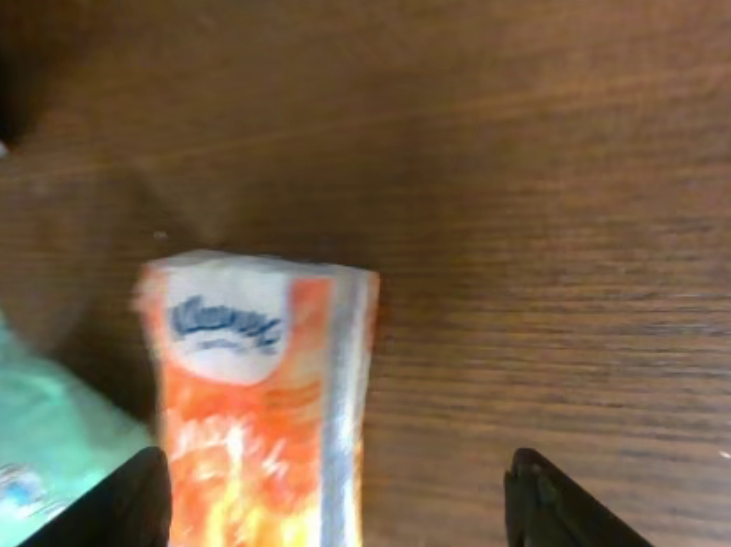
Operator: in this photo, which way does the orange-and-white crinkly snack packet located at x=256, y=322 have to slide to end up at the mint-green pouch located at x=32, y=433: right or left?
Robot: left
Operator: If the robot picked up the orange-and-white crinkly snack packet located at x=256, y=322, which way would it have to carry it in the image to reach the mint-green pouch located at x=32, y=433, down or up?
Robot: down
